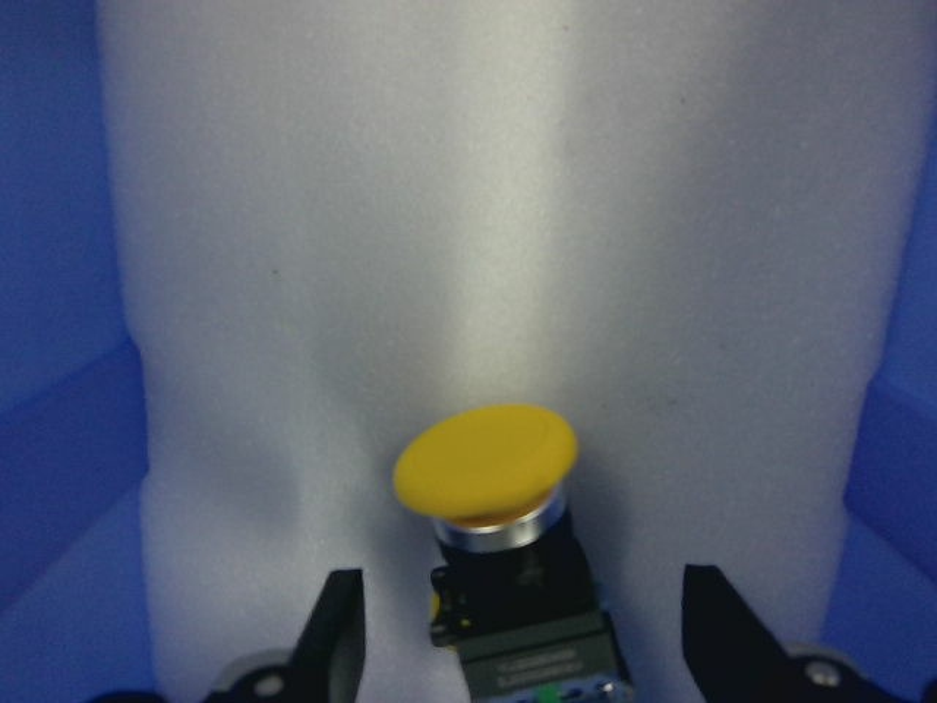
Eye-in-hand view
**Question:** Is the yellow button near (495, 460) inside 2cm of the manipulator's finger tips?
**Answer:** no

